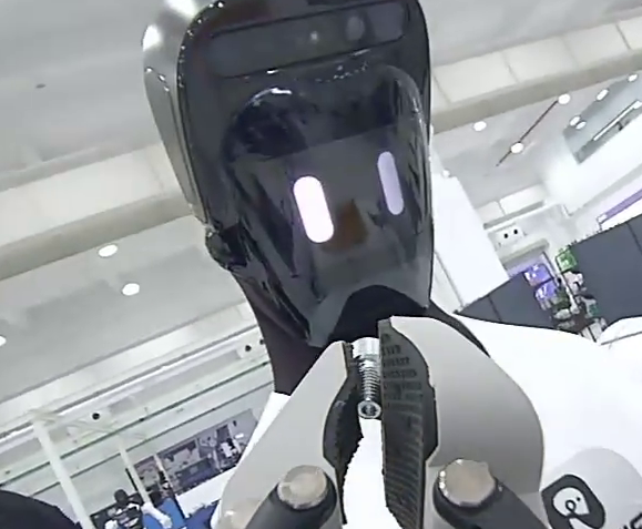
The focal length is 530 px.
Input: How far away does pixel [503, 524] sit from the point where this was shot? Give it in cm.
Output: 7.2 centimeters
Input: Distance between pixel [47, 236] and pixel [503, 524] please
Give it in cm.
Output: 524.2 centimeters
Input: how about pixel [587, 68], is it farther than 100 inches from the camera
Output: yes
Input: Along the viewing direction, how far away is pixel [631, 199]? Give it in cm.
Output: 617.8 centimeters
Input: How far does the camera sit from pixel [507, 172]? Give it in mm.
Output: 6794 millimeters
